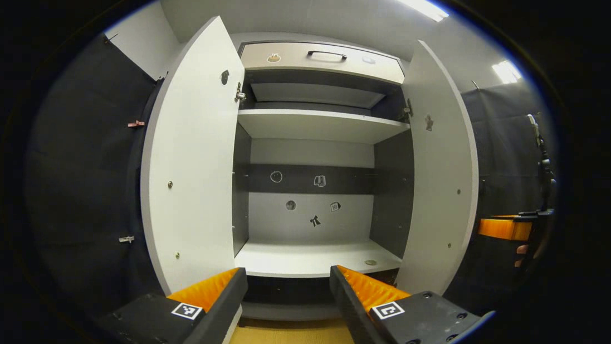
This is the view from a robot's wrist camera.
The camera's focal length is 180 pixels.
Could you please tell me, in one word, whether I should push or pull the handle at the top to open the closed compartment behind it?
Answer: Pull
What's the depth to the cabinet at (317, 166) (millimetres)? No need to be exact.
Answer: 659 millimetres.
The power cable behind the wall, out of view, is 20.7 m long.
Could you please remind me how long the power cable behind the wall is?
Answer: 20.7 m
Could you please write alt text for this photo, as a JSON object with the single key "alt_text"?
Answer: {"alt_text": "Wide-angle view of a white and dark grey cabinet with both doors open, with orange gripper fingers in the foreground"}
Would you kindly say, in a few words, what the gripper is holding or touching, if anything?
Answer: Nothing, as far as visible
